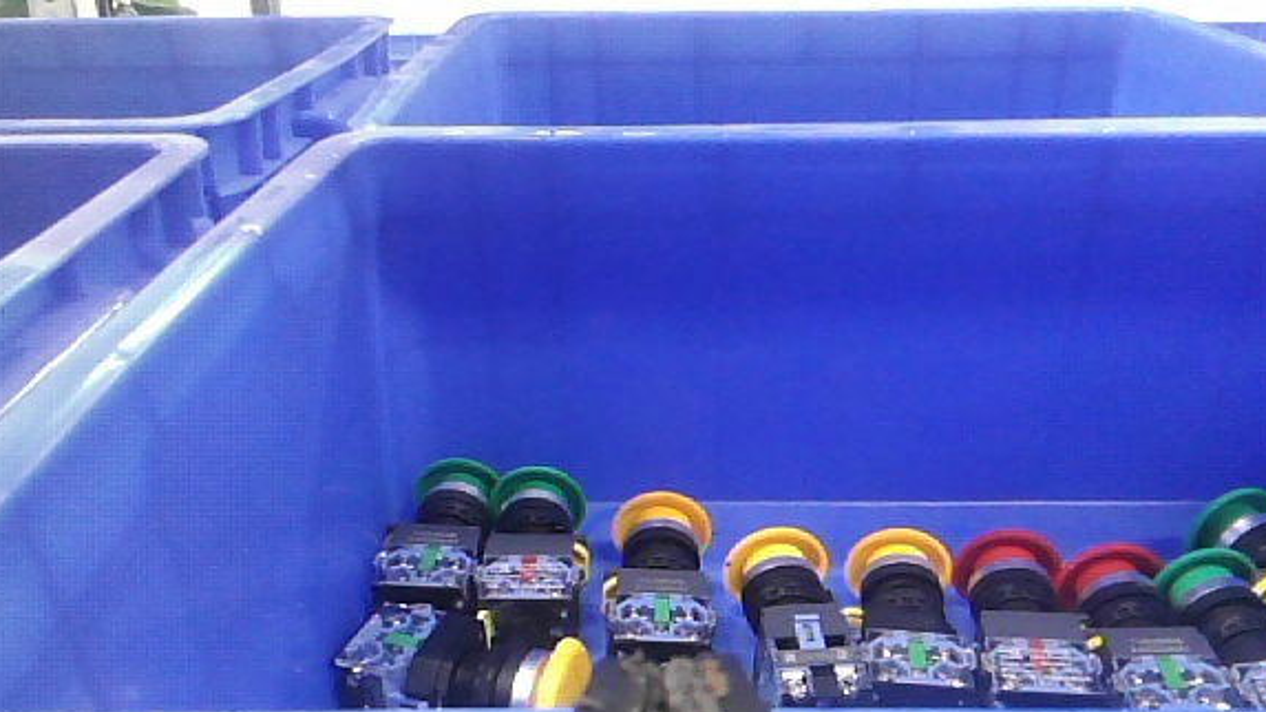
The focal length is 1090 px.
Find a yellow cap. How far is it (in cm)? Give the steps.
Location: (769, 542)
Endpoints: (725, 567), (824, 546)
Size in the image = √((824 − 725)² + (567 − 546)²) = 101 px
Real size ≈ 3.6 cm
Distance = focal length × real size ÷ size in the image = 1090 × 3.6 ÷ 101 = 38.9 cm
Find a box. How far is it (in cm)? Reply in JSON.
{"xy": [851, 330], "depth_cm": 42.4}
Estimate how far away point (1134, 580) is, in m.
0.371
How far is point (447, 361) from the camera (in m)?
0.429
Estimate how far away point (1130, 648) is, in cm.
34.7
